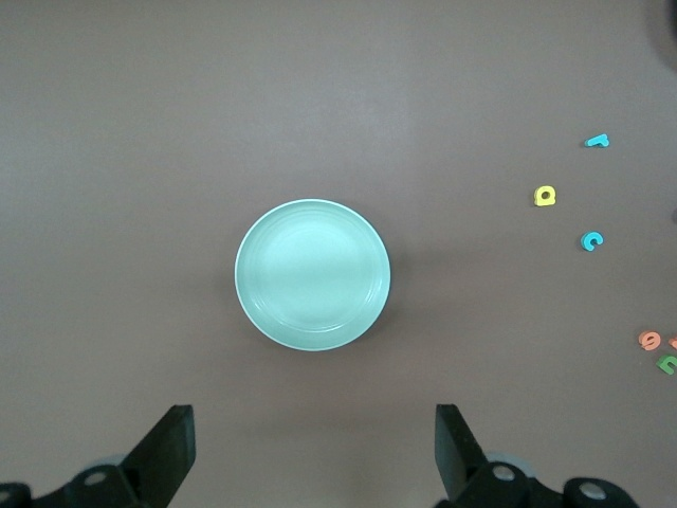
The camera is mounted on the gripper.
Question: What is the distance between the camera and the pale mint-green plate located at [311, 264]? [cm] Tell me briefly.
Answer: The pale mint-green plate located at [311, 264] sits 53.8 centimetres from the camera.

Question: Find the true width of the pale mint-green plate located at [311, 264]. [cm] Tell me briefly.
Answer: The width across the pale mint-green plate located at [311, 264] works out to 19.5 centimetres.

